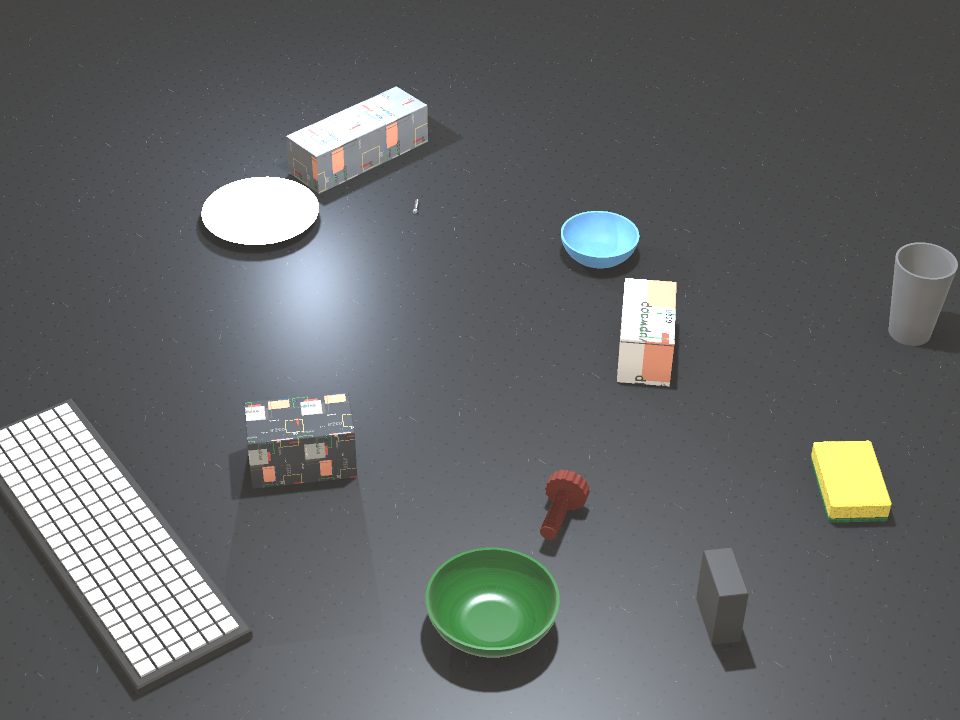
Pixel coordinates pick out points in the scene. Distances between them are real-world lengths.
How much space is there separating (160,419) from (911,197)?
43.09 inches

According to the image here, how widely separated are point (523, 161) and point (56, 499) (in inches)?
34.74

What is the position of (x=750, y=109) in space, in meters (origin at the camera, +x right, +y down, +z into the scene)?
(0.411, -0.380, 2.449)

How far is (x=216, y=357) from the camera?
6.565 ft

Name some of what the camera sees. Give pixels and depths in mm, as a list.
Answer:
- box (300, 440): 1792 mm
- plate (260, 210): 2231 mm

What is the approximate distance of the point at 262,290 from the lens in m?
2.10

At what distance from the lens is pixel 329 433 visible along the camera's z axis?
1.80 meters

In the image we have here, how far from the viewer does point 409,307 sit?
2079 millimetres

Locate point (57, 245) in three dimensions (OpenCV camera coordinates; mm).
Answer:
(-569, -154, 2173)

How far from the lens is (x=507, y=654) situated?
161.5 cm

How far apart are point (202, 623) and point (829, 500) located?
0.69m

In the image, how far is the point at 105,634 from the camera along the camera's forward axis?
1650mm

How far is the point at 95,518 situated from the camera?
5.804ft

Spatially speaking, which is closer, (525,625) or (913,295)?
(525,625)

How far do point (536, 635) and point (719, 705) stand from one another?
19.4 cm

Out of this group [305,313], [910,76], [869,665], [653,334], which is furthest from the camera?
[910,76]

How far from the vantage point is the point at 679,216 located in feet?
7.34

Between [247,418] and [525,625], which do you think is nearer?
[525,625]
